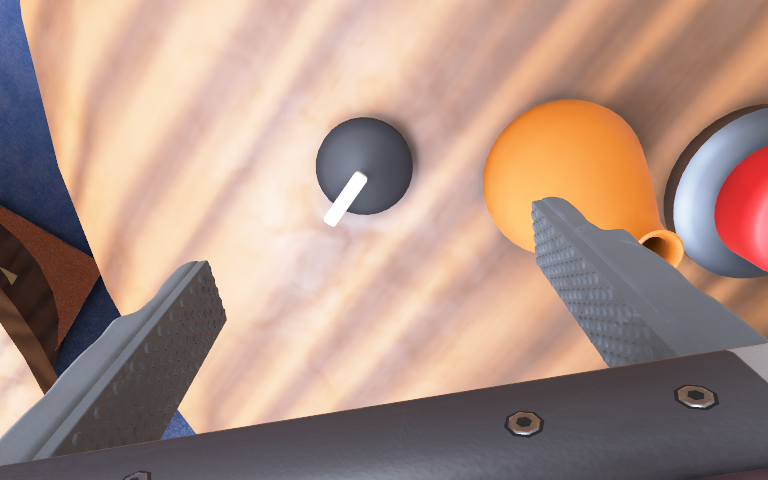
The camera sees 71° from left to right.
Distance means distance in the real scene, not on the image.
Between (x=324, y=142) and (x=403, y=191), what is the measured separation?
0.174 ft

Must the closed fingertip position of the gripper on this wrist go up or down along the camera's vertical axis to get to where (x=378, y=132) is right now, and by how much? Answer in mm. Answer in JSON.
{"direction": "up", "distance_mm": 67}

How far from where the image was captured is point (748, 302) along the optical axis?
1.146ft

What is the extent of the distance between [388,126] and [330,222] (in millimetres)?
63

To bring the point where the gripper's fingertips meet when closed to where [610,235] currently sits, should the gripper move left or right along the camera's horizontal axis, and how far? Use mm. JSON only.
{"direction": "right", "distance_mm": 62}

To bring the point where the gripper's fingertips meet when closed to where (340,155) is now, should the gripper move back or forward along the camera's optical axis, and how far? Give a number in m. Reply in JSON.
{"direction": "forward", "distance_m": 0.113}

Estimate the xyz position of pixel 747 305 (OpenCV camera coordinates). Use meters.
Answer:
(0.237, 0.043, 0.350)

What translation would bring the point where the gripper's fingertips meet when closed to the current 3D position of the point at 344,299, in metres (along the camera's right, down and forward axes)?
(-0.022, 0.031, 0.163)

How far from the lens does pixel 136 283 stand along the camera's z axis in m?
0.349

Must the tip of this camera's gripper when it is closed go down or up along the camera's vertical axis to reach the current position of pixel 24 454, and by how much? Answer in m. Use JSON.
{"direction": "down", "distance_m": 0.031}

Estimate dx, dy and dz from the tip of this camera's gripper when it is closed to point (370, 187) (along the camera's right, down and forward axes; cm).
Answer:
(-0.4, -3.8, 11.9)

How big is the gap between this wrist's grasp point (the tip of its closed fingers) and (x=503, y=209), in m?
0.136

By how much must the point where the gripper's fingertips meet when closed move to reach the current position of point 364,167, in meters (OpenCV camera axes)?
(-0.007, -0.048, 0.113)

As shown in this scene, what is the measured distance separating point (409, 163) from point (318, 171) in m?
0.052

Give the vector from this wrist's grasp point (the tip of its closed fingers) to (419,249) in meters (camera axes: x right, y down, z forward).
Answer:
(0.026, -0.002, 0.151)

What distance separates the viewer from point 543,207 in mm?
169

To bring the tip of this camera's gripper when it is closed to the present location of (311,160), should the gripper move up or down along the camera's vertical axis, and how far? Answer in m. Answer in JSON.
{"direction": "up", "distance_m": 0.055}

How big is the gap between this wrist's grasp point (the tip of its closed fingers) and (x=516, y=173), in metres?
0.130

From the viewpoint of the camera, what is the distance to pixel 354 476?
0.063 m

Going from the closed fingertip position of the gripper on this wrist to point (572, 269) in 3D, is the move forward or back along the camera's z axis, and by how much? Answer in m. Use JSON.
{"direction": "back", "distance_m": 0.044}
